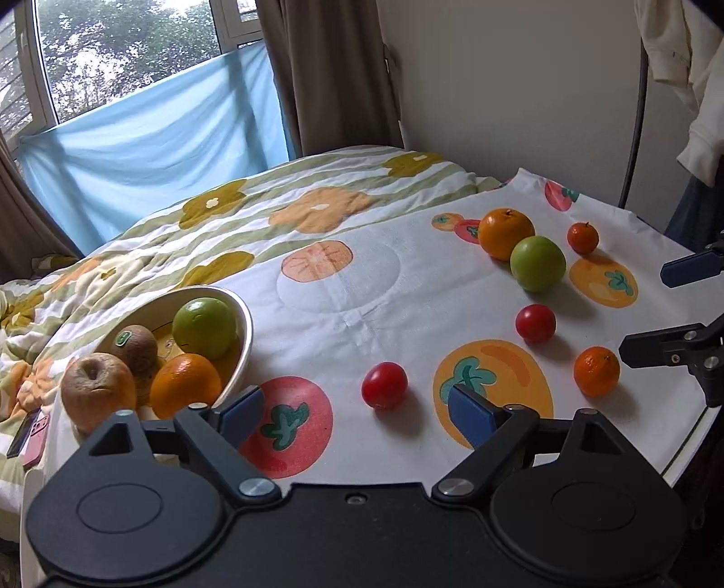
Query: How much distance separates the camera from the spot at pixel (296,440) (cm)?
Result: 21.8 centimetres
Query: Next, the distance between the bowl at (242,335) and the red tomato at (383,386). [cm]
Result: 12.6 centimetres
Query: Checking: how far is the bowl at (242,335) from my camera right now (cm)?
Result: 26.8 centimetres
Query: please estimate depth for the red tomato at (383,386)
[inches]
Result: 8.6 inches
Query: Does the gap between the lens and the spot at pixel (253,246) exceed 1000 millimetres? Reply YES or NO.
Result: NO
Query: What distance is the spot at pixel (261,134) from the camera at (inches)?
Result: 55.6 inches
